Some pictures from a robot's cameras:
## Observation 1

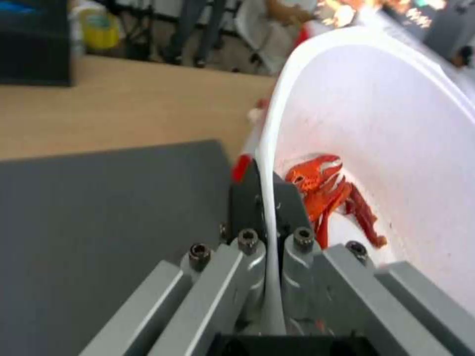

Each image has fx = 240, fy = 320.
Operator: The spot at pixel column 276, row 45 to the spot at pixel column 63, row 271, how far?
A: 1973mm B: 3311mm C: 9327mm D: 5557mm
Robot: A
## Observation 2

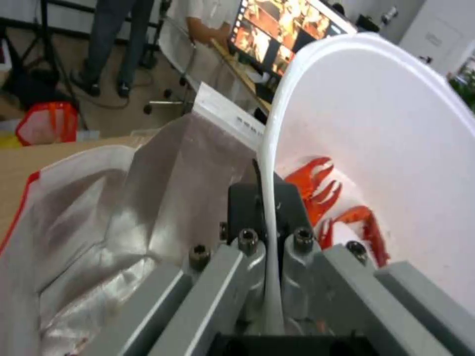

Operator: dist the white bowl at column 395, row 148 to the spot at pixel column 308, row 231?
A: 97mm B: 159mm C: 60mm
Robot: B
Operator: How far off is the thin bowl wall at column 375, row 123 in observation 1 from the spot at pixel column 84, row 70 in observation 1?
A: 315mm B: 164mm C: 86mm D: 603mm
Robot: D
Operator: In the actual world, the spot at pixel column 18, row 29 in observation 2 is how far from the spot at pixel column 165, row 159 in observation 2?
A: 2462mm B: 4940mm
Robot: A
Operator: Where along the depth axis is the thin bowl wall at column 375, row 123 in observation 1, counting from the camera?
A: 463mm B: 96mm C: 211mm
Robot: C
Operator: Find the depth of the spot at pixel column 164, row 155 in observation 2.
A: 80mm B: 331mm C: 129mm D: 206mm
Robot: B
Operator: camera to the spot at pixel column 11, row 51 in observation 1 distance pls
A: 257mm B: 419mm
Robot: B
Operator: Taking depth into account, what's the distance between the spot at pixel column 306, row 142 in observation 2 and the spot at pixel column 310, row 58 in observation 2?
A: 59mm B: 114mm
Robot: A
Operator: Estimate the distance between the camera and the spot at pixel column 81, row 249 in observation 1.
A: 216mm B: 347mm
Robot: B
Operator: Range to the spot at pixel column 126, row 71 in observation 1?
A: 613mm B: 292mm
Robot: A
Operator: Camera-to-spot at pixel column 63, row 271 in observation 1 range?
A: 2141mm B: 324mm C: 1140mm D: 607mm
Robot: B
